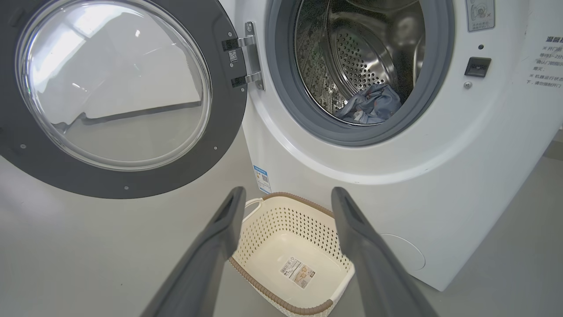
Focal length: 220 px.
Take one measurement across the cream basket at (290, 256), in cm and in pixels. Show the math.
Real span ≈ 22.2 cm
Edge pixels: (268, 301), (316, 204)
Span in pixels = √((316 − 268)² + (301 − 204)²) = 108 px
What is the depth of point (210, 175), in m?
0.865
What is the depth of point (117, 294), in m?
0.505
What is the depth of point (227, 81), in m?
0.438
